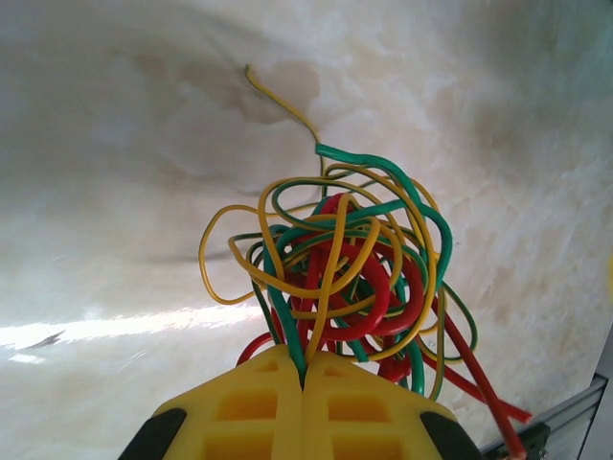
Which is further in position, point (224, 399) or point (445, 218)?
point (445, 218)

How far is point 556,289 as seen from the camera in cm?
38.0

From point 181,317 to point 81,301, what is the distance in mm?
38

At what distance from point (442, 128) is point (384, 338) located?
0.535ft

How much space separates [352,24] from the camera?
0.166 metres

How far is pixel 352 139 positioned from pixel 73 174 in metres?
0.120

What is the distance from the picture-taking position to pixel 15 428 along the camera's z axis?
0.436 feet

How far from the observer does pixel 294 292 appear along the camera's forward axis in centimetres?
8.3

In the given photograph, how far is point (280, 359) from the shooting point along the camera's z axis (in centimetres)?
8.5

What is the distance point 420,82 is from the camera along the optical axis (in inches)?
7.80

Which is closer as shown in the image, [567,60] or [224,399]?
[224,399]

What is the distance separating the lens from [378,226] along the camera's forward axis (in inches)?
3.66

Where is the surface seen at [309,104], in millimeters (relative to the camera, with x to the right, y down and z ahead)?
(4, -56, 165)

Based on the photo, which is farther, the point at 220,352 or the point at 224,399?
the point at 220,352

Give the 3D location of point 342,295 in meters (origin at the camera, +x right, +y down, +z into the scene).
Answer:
(0.010, 0.015, 0.094)

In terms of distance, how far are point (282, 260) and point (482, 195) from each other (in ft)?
0.687

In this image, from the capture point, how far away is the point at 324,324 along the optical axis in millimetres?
84
